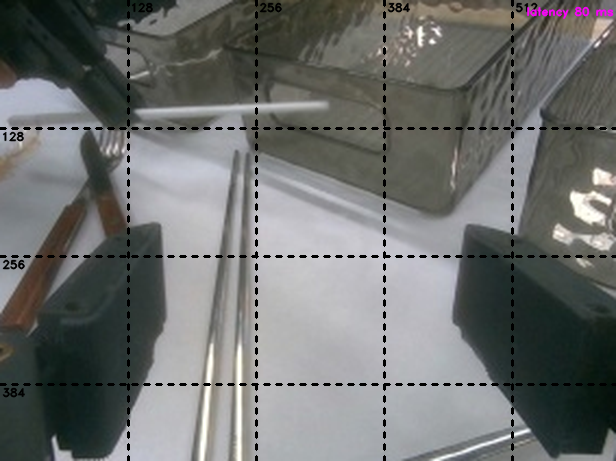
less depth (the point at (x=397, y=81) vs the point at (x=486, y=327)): the point at (x=486, y=327)
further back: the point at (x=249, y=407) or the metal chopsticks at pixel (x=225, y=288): the metal chopsticks at pixel (x=225, y=288)
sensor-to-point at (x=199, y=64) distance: 33.5 centimeters
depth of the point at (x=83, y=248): 27.5 centimeters
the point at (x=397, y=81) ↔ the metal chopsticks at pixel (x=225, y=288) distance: 13.2 centimeters
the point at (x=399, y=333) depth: 21.5 centimeters
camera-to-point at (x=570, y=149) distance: 18.8 centimeters
